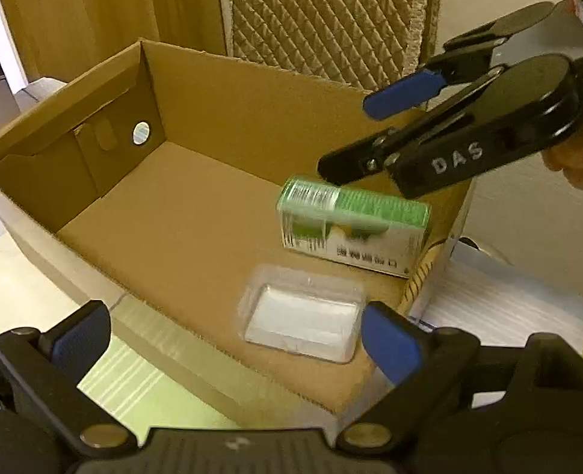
Query: Please tell me the depth of pixel 167,142 as seen from the camera. In millimetres, please.
Result: The camera sees pixel 167,142 at a depth of 484 millimeters.
Query: Need depth of pixel 258,107 from the camera. In millimetres, please.
Result: The distance from the camera to pixel 258,107 is 376 millimeters.
Query: At what distance from the camera does pixel 410,79 appear, in millimetres?
Result: The z-distance from the camera to pixel 410,79 is 244 millimeters.
Query: whether pixel 369,100 is farther from the viewer than pixel 89,464
Answer yes or no.
Result: Yes.
